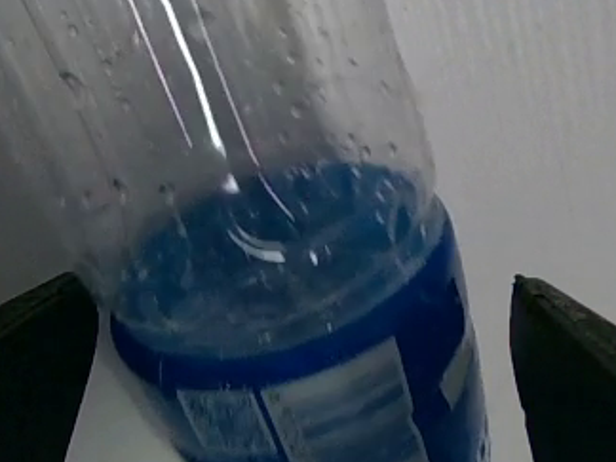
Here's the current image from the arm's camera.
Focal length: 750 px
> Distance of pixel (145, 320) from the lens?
That's 0.130 m.
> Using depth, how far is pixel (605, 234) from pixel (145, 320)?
Best guess: 0.142 m.
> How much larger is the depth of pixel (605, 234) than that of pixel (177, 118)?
by 0.061 m
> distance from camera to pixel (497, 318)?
Roughly 0.210 m from the viewpoint.
